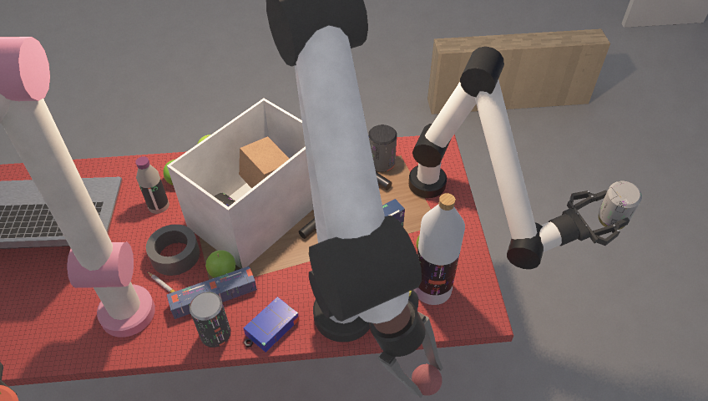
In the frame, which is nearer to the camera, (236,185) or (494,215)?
(236,185)

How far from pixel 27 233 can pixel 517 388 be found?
4.944ft

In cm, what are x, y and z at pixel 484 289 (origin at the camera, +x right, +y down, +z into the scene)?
(29.9, 20.3, 141.3)

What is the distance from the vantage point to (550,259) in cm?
233.1

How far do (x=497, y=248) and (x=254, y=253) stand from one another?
1.20m

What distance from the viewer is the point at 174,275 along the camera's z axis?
1.44 meters

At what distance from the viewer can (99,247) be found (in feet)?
3.79

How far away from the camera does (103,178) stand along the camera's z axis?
162.9cm

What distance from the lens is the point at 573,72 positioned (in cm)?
275.6

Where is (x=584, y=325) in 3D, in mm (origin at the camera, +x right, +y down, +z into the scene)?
(800, 434, 2147)

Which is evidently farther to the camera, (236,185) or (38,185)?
(236,185)

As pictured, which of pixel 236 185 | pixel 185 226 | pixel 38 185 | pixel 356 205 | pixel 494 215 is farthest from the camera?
pixel 494 215

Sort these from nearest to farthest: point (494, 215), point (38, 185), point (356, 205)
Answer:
point (356, 205) → point (38, 185) → point (494, 215)

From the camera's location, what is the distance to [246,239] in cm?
139.5

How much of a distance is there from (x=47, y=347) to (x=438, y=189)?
970mm

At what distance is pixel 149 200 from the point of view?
152.6 cm

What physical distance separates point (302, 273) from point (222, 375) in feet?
2.56

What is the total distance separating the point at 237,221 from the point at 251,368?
2.900ft

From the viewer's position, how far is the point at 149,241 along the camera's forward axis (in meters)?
1.45

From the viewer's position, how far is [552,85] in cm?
280.3

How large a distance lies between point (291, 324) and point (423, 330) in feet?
1.75

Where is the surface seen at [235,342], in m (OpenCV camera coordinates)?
(-0.256, 0.304, 1.329)
